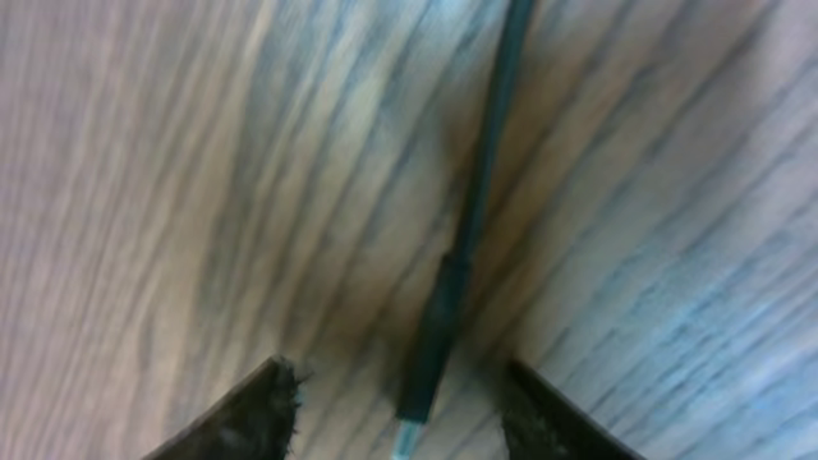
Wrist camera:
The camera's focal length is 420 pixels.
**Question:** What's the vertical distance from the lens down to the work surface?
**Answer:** 8.6 centimetres

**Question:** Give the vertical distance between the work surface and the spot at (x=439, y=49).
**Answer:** 0.0 centimetres

